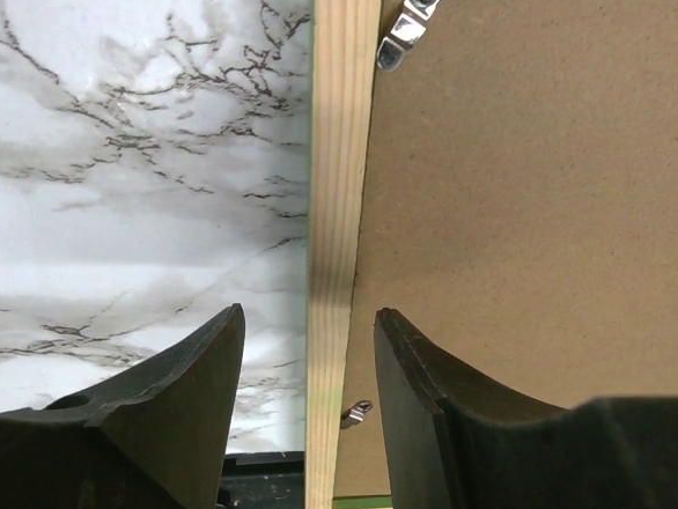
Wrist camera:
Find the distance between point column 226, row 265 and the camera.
Its depth is about 168 millimetres.
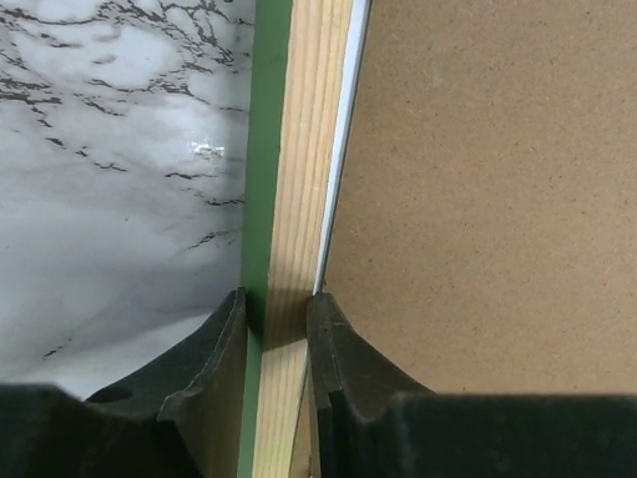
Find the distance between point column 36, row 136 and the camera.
Its depth is about 108 millimetres.
